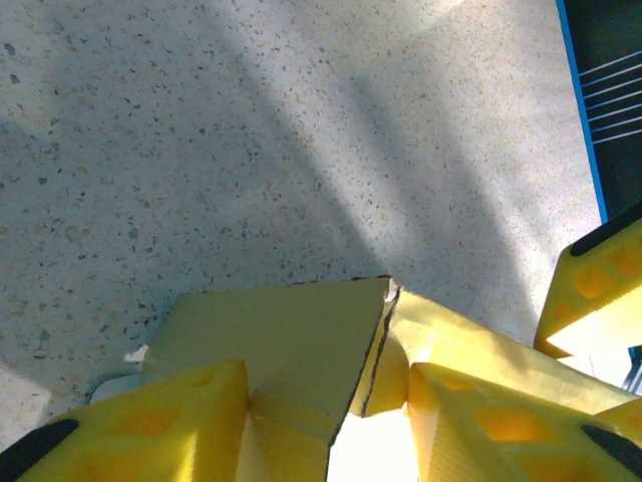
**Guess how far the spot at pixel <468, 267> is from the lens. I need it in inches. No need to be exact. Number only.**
13

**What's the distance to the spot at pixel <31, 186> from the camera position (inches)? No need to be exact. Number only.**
6

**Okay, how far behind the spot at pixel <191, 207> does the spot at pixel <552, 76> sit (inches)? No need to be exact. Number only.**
13

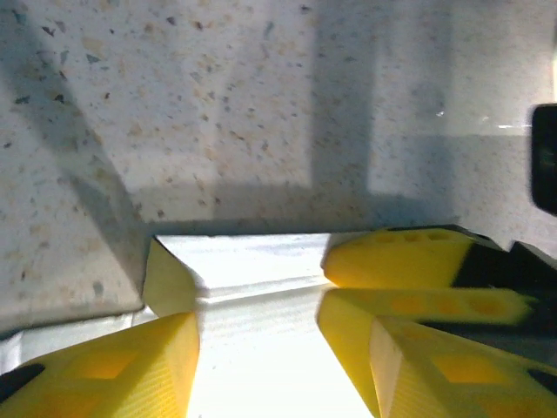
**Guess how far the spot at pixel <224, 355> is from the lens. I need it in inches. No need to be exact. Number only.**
6

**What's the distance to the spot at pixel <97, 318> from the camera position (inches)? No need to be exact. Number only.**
4

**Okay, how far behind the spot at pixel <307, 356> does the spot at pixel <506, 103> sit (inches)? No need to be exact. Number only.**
3

